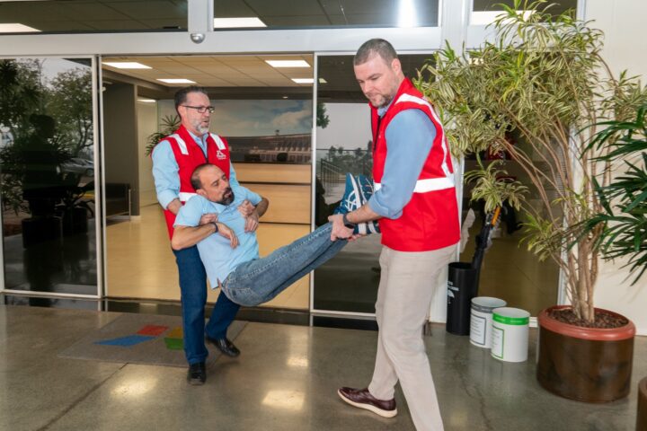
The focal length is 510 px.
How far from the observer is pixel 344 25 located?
3.96m

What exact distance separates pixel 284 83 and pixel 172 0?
25.8 ft

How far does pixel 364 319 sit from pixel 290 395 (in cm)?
147

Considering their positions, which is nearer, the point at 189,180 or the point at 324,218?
the point at 189,180

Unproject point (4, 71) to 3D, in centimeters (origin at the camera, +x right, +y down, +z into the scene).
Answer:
(-290, -131, 462)

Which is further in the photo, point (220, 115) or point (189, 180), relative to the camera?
point (220, 115)

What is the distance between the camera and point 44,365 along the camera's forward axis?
125 inches

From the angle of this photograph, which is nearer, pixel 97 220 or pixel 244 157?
pixel 97 220

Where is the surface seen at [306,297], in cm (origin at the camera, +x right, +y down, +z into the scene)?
(-16, 77, 479)

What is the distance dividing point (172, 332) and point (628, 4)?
4039 millimetres

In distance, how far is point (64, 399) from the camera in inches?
109

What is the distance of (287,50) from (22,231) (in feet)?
9.94

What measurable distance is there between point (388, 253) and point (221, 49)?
8.65 ft

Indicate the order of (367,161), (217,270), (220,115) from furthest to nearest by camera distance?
(220,115) → (367,161) → (217,270)

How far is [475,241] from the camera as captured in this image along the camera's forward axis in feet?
12.8

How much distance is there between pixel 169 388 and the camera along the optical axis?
2.91 meters

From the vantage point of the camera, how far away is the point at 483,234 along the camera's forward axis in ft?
12.5

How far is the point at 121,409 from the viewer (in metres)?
2.66

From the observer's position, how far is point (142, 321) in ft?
13.2

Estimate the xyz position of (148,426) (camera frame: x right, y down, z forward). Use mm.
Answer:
(-860, 1037, 2508)

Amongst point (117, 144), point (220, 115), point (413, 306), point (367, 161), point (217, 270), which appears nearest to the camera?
point (413, 306)

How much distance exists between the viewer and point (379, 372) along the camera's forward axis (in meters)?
2.62

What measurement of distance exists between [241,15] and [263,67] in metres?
5.61
